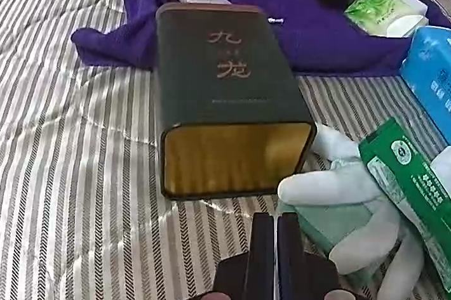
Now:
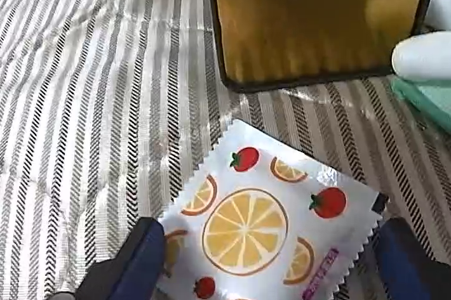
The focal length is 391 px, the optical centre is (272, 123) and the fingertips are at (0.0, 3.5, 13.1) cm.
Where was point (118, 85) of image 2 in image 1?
[86, 183]
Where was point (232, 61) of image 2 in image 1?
[169, 180]
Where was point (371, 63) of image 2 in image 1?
[265, 185]
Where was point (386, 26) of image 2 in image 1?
[280, 163]
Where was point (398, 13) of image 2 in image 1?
[288, 155]
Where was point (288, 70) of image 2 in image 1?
[206, 187]
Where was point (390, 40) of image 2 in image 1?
[281, 173]
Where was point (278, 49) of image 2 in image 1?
[201, 175]
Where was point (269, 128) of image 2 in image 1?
[190, 228]
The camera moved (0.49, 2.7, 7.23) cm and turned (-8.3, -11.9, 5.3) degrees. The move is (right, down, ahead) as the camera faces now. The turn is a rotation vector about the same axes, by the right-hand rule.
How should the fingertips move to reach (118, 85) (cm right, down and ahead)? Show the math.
Match in image 1: (86, 183)
Lens distortion: too large to triangulate
Depth by eye ≈ 16.0 cm
Right of the camera ≈ -6.7 cm
Down from the camera ≈ -1.6 cm
From the fingertips = (right, down, depth) - fingertips = (-6.7, -1.6, 16.0) - (0.0, 3.5, 13.1) = (-6.7, -5.1, 2.9) cm
Between the fingers? no
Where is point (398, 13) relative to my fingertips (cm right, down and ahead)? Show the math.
Match in image 1: (288, 155)
Lens distortion: too large to triangulate
Depth by eye ≈ 13.7 cm
Right of the camera ≈ 4.7 cm
Down from the camera ≈ -4.1 cm
From the fingertips = (right, down, depth) - fingertips = (4.7, -4.1, 13.7) - (0.0, 3.5, 13.1) = (4.7, -7.6, 0.6) cm
Between the fingers? no
